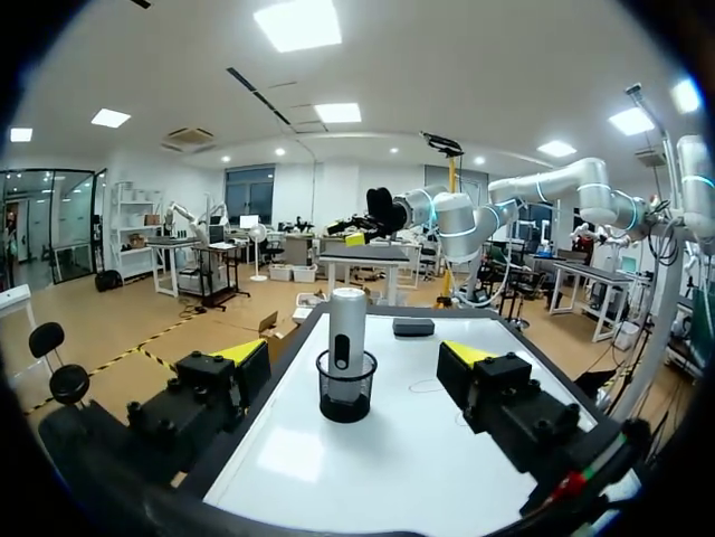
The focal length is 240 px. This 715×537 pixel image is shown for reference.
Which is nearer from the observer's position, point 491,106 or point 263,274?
point 491,106

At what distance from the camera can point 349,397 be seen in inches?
11.47

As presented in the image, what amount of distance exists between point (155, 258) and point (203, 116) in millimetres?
2412

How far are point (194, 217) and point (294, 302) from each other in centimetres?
182.8

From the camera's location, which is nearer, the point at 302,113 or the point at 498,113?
the point at 498,113

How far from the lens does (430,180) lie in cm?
502.1

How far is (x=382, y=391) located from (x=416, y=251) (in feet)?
14.153

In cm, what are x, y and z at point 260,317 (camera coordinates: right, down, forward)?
(-106.1, 62.0, 240.6)

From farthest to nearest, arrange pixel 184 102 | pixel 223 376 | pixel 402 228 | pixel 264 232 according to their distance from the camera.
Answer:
pixel 264 232, pixel 184 102, pixel 402 228, pixel 223 376

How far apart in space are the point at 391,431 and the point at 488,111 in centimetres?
336.4

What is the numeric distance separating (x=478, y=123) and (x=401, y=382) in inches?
142.01

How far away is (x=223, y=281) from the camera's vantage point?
3118 millimetres

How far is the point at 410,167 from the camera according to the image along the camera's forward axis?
16.339 ft

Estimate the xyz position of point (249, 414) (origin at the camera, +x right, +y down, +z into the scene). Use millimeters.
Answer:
(-168, 240, 284)

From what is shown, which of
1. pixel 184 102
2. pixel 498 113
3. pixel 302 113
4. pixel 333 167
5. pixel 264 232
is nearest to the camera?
pixel 184 102

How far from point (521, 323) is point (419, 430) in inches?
110.95

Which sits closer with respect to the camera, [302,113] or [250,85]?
[250,85]

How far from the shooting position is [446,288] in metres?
1.617

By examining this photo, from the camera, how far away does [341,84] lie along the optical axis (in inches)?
82.33

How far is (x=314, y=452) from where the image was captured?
231 mm

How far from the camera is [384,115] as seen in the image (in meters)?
2.922

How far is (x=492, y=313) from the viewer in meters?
0.759

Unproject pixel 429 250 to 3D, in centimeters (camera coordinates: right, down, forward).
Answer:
(149.1, -22.5, 471.1)
